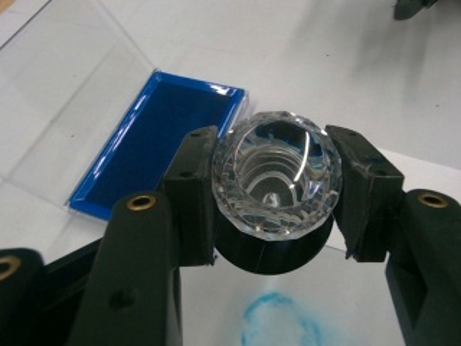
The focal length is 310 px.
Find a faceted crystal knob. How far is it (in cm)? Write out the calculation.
Location: (277, 167)
Edge pixels: (276, 113), (276, 240)
Apparent size = 240 - 113 = 127 px
Actual size ~ 3.9 cm
Depth = focal length * actual size / apparent size = 310 * 3.9 / 127 = 9.5 cm
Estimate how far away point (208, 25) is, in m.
0.319
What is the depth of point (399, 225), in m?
0.081
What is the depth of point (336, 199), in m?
0.093
